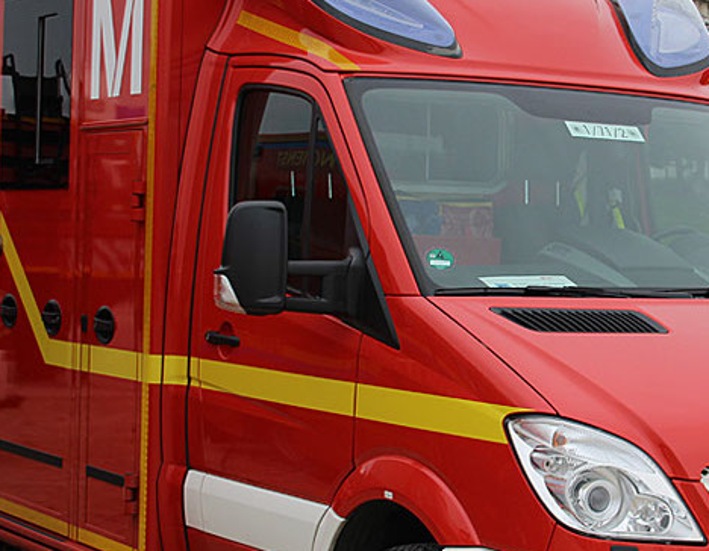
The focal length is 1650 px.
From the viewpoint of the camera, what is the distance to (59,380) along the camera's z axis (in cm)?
684

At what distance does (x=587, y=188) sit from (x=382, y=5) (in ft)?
3.14

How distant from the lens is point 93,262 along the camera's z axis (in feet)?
21.6

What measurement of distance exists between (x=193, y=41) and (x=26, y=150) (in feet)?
4.43

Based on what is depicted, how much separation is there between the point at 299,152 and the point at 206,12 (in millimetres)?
854

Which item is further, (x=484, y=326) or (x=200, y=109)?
(x=200, y=109)

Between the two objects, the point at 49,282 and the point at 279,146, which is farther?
the point at 49,282

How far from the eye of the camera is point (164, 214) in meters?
6.16

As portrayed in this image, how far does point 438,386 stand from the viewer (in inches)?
193

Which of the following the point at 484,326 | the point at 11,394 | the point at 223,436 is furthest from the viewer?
the point at 11,394

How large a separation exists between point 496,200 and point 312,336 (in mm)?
762

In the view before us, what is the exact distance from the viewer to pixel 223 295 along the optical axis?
19.0ft

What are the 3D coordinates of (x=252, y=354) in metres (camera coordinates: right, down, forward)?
(-0.36, 0.28, 5.76)

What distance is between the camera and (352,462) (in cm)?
528

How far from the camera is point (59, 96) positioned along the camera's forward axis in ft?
22.8

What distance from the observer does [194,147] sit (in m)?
6.12

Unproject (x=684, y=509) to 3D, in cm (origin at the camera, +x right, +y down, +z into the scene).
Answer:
(91, 64, 449)

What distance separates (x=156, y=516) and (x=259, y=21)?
186cm

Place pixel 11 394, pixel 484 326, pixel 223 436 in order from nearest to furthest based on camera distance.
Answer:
pixel 484 326, pixel 223 436, pixel 11 394

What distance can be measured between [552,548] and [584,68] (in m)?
2.16

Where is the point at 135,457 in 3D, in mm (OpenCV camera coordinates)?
(-820, 685, 6229)

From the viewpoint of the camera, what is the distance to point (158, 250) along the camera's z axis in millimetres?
6152

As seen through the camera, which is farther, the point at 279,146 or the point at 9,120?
the point at 9,120
